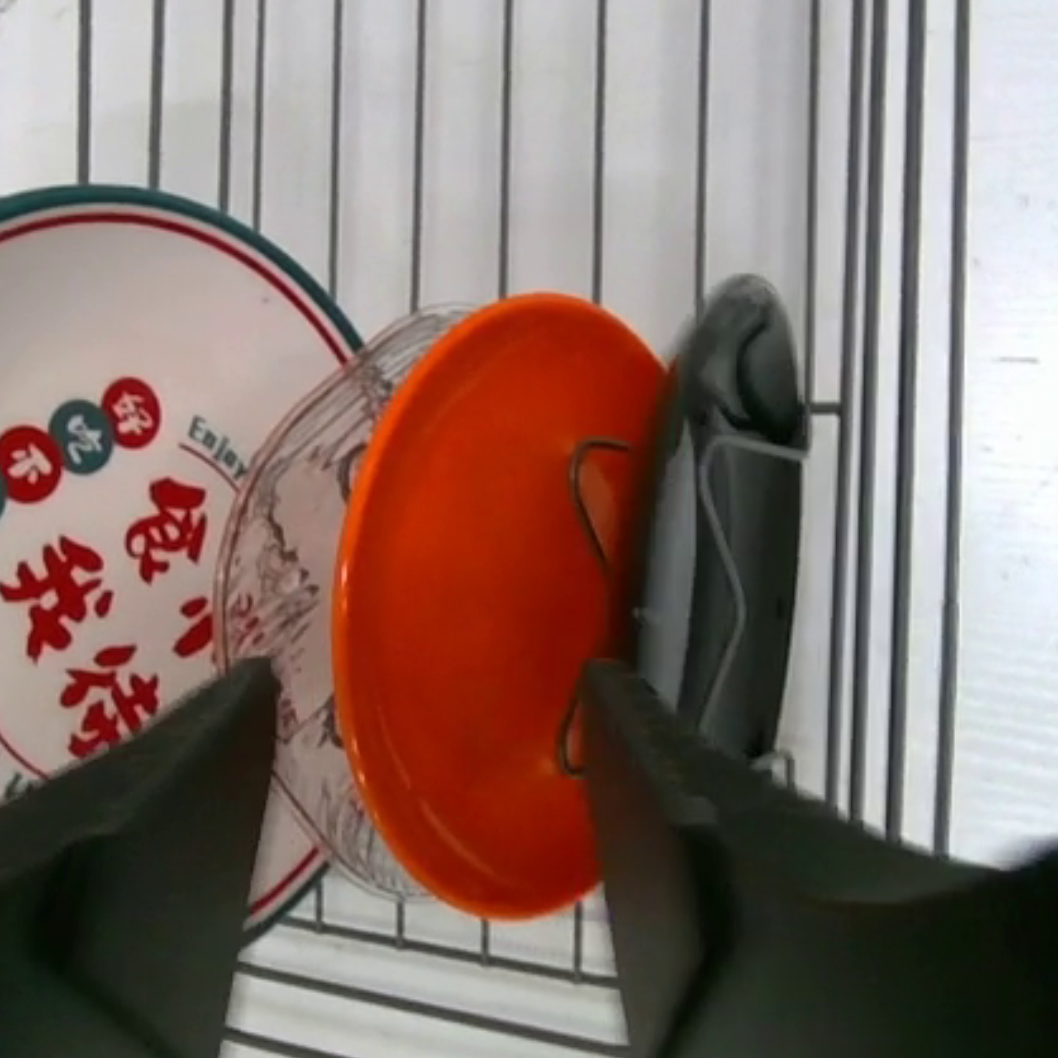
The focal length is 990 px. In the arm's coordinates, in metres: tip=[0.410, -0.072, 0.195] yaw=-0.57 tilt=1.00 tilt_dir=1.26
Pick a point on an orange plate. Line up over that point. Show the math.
Orange plate: pixel (479, 601)
Going straight down, the gripper lands at: (568, 660)
Gap right in the picture ≈ -0.014 m
Gap up in the picture ≈ 0.013 m
Picture right, in the arm's axes = (cos(yaw), sin(yaw)) = (cos(-0.57), sin(-0.57)) = (0.842, -0.540)
Picture up, in the arm's axes = (-sin(yaw), cos(yaw)) = (0.540, 0.842)
Move = gap right * picture right + gap up * picture up = -0.014 * (0.842, -0.540) + 0.013 * (0.540, 0.842) = (-0.005, 0.019) m
Goal = tip + move = (0.410, -0.072) + (-0.005, 0.019) = (0.405, -0.053) m
Length of the move = sqrt((-0.005)^2 + 0.019^2) = 0.01965 m
Lined up before the move (within 0.02 m)? 0.01965 < 0.02, so yes
